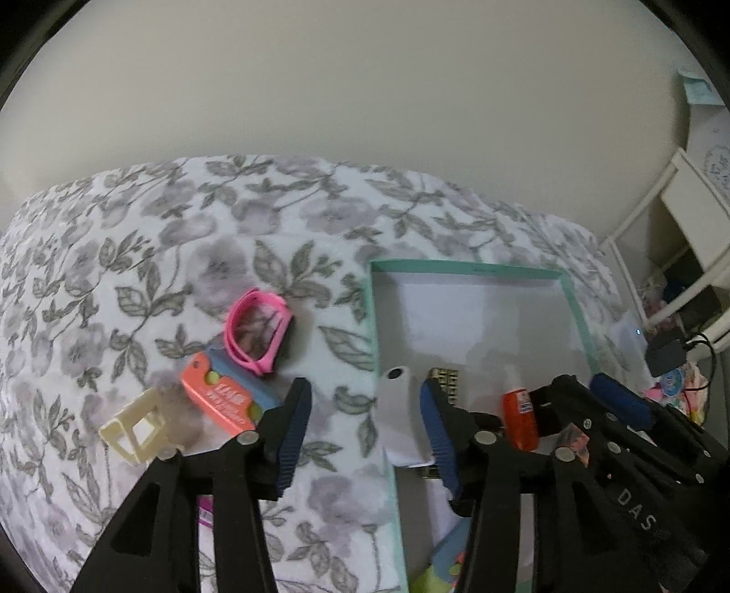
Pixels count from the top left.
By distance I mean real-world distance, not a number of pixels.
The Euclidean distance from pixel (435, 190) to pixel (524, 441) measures 29.8 cm.
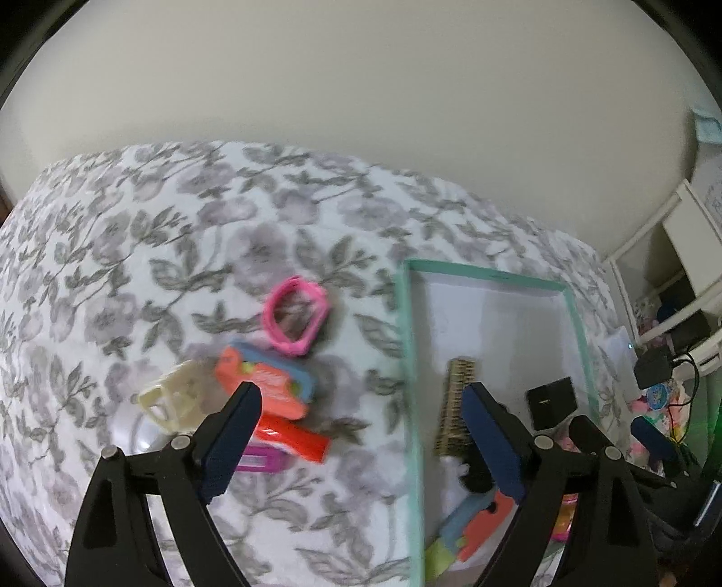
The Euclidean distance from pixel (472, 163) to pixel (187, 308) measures 39.8 cm.
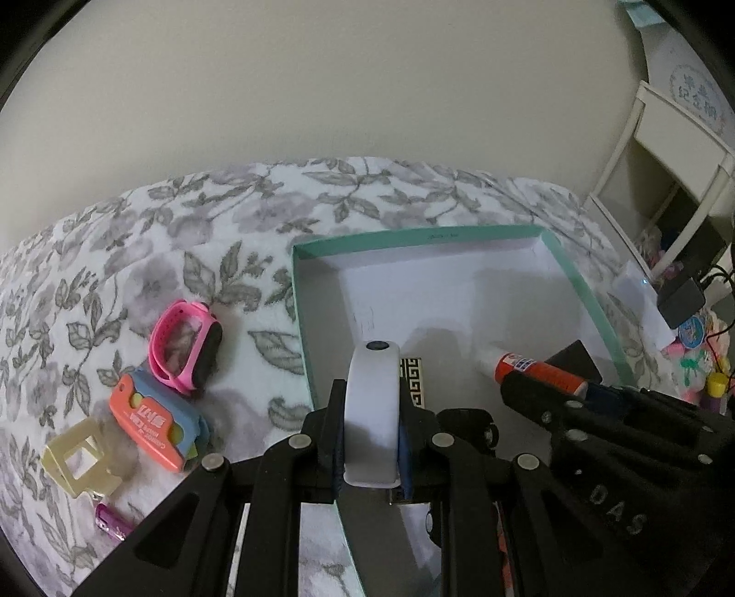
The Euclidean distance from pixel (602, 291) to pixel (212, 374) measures 37.6 cm.
